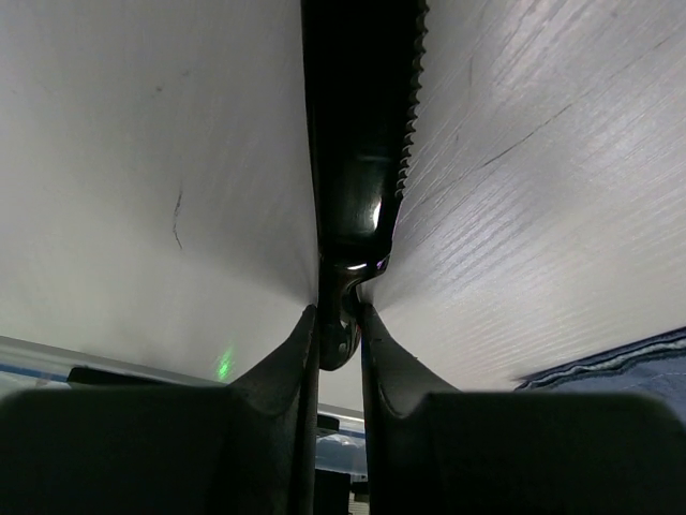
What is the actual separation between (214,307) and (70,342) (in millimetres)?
132

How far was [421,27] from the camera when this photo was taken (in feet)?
0.200

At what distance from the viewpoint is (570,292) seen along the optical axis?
12.3 cm

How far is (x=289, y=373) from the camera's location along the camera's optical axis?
8.5cm

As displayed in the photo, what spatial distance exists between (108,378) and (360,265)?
10.04 inches

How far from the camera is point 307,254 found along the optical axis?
4.80 inches

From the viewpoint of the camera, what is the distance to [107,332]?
20.9 cm

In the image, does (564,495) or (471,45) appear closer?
(564,495)

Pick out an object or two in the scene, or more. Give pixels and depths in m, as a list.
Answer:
- dark knife [359, 107]: 0.072 m

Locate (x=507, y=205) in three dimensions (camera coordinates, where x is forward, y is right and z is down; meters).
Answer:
(0.093, 0.036, -0.012)

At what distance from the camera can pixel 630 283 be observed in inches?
4.55

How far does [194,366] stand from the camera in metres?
0.249

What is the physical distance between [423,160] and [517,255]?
4.3 centimetres

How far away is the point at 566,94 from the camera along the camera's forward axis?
68mm

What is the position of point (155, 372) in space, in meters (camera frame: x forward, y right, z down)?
(0.278, -0.127, 0.075)

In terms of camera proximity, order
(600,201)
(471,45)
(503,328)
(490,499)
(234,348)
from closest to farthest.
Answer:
(490,499)
(471,45)
(600,201)
(503,328)
(234,348)

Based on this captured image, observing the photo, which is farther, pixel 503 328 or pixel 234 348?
pixel 234 348

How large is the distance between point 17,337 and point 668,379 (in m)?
0.323
